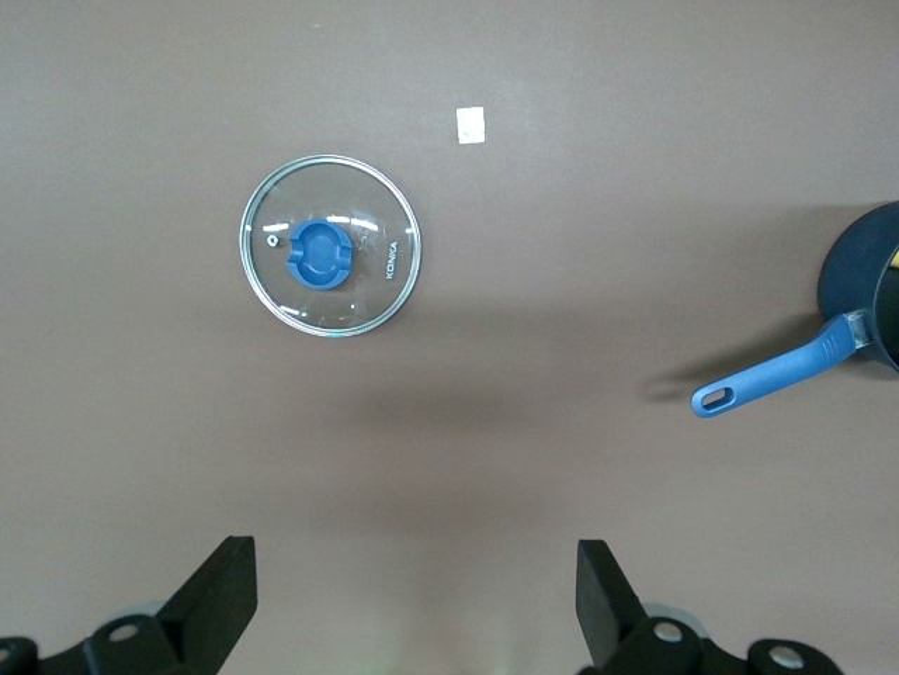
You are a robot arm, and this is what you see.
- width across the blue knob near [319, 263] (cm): 5.4
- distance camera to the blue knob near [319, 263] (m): 0.482
